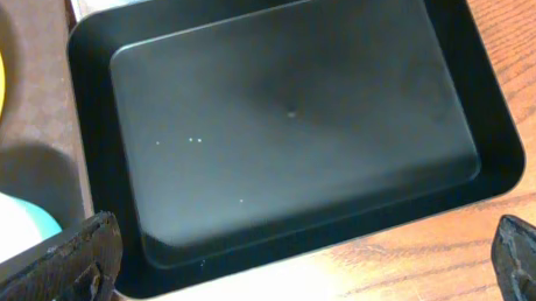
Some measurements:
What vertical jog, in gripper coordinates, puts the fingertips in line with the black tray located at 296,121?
down 54 millimetres
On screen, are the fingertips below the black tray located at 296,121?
yes
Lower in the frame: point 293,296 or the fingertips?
point 293,296
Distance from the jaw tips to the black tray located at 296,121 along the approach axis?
~180 millimetres
